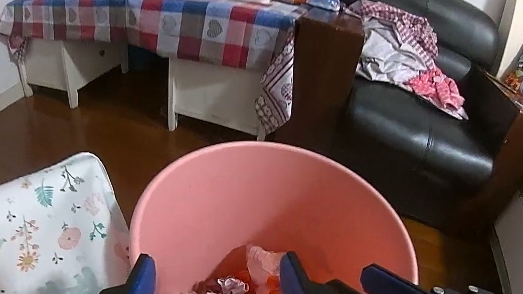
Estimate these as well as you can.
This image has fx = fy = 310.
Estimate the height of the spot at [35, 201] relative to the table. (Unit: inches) 0.0
